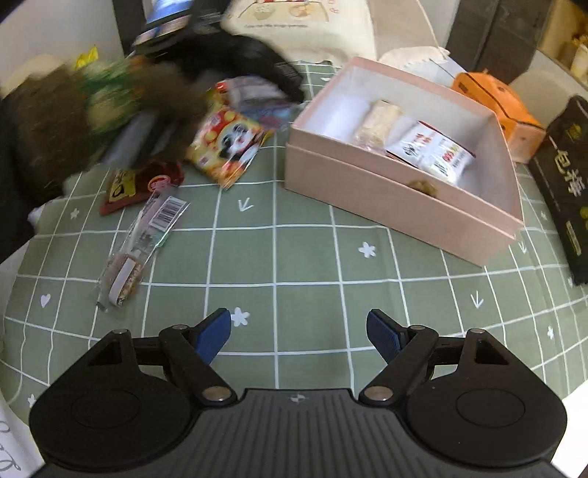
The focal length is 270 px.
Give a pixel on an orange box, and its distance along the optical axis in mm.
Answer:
[496,107], 269 mm

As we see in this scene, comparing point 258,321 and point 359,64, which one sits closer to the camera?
point 258,321

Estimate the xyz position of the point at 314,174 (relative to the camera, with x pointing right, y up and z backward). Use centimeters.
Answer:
(1.2, 5.8, -21.0)

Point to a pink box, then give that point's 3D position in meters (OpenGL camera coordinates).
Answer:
(401, 200), at (0.077, 0.036, -0.195)

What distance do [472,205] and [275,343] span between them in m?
0.170

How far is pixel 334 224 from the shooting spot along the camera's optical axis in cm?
22.4

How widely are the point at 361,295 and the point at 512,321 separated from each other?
14.9 cm

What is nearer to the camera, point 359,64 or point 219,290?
point 219,290

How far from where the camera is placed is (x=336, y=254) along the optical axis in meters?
0.210

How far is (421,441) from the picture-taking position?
0.130 ft

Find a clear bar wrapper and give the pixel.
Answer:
(145, 239)

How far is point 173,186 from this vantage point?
0.226 meters

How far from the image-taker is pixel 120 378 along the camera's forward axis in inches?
2.08

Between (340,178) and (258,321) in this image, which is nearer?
(258,321)

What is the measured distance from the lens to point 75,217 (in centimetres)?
21.5

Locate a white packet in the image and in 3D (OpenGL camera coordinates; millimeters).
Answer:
[432, 153], at (142, 102, -255)

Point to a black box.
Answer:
(562, 184)

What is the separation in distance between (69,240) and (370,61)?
392 millimetres

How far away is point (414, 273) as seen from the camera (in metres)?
0.206

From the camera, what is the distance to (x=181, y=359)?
0.224 feet

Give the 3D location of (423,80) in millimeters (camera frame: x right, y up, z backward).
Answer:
(152, 205, -263)

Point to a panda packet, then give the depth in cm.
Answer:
(228, 143), 23.6 cm

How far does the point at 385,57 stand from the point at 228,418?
0.525m
